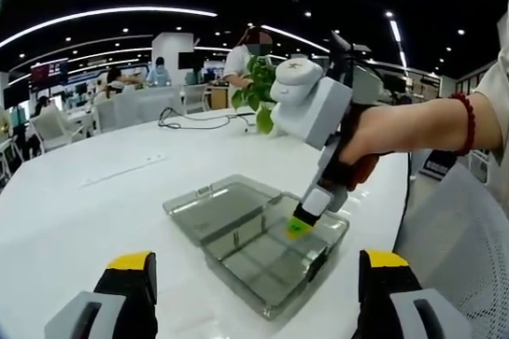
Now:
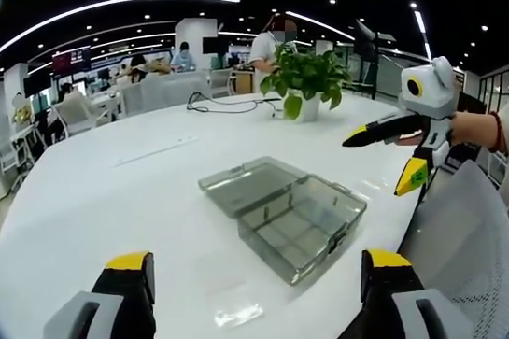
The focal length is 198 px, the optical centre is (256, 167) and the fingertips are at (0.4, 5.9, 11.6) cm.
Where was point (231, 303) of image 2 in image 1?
out of view
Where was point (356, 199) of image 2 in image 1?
[336, 217]
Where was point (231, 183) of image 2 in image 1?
[198, 205]
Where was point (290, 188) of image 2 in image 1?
[263, 209]
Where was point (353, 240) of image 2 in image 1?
[336, 264]
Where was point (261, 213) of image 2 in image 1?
[231, 239]
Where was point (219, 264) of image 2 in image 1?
[185, 297]
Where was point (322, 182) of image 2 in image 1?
[297, 201]
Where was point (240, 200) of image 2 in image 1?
[208, 225]
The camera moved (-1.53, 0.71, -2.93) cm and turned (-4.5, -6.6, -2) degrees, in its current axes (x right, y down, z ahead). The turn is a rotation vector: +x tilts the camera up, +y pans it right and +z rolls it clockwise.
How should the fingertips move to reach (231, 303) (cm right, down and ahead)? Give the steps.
Same point in image 1: out of view, so can't triangulate
Depth by eye ≈ 18.0 cm
Right of the camera ≈ -2.7 cm
Down from the camera ≈ 15.1 cm
Offset = (right, down, depth) - fingertips = (-2.7, 15.1, 18.0) - (0.4, 5.9, 11.6) = (-3.1, 9.2, 6.4) cm
Between the fingers? no
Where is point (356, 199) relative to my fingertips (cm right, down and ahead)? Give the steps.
Same point in image 1: (336, 217)
Lens distortion: too large to triangulate
Depth by eye ≈ 26.9 cm
Right of the camera ≈ 15.2 cm
Down from the camera ≈ 4.9 cm
Offset = (right, down, depth) - fingertips = (15.2, 4.9, 26.9) - (0.4, 5.9, 11.6) = (14.8, -1.0, 15.3) cm
Between the fingers? no
